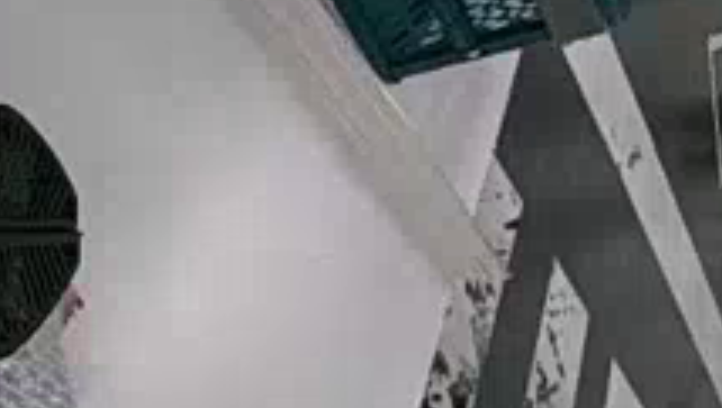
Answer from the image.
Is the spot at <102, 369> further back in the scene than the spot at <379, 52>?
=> No.
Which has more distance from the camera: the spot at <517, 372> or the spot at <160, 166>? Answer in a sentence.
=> Of the spot at <160, 166> and the spot at <517, 372>, the one farther from the camera is the spot at <517, 372>.
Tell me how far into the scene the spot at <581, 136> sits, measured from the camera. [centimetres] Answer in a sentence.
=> From the lens, the spot at <581, 136> is about 311.1 cm away.
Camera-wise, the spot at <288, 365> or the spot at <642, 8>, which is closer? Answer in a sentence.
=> Between the spot at <288, 365> and the spot at <642, 8>, the one that comes first in depth is the spot at <288, 365>.
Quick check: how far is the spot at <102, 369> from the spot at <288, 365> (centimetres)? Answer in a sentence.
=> The straight-line distance between the spot at <102, 369> and the spot at <288, 365> is 12.2 cm.
